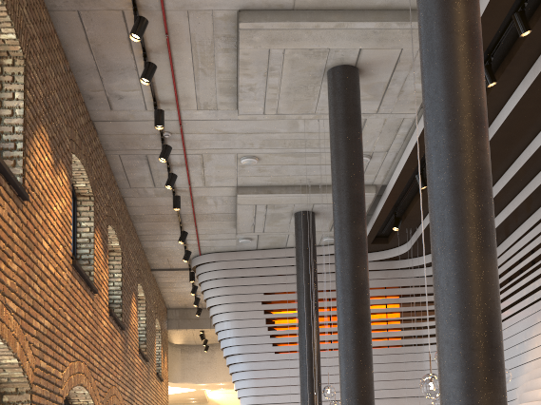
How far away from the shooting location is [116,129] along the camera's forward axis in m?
11.9

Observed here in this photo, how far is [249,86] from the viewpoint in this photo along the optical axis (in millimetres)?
10464

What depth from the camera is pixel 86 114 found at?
11150 mm

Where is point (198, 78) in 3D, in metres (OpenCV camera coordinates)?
(-0.87, -1.46, 10.53)

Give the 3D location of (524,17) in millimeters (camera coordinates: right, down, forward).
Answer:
(2557, -1827, 8899)

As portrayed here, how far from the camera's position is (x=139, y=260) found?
55.2ft

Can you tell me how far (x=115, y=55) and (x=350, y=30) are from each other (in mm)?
2679

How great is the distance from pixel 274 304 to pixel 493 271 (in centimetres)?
1311

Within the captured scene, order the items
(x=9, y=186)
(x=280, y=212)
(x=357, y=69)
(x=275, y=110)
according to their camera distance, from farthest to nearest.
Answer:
1. (x=280, y=212)
2. (x=275, y=110)
3. (x=357, y=69)
4. (x=9, y=186)

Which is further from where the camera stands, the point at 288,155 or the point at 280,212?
the point at 280,212

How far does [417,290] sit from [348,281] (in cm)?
861

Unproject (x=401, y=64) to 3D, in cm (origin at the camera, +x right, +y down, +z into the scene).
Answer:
(150, -155, 1004)

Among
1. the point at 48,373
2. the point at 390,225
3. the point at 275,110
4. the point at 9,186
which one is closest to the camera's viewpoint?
the point at 9,186

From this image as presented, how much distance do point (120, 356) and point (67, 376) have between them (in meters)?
4.42

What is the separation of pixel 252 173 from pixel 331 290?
4.98 meters

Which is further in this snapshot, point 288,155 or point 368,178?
point 368,178

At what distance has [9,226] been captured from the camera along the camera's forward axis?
6991mm

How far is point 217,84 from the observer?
10.7m

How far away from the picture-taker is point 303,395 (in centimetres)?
1409

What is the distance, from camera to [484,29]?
9255mm

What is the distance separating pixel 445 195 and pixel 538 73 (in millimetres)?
5483

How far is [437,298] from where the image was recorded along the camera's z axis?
4.81m

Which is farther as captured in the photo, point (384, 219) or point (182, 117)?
point (384, 219)
